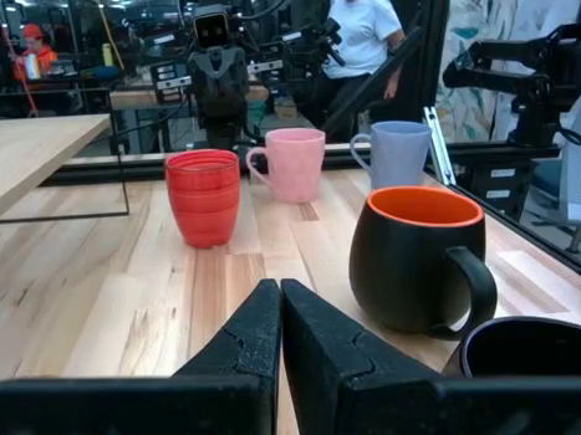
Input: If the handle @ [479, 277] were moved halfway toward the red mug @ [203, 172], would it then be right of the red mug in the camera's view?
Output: yes
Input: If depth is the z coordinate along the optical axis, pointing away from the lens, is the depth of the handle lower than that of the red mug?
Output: yes
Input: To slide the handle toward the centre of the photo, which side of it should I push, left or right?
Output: right
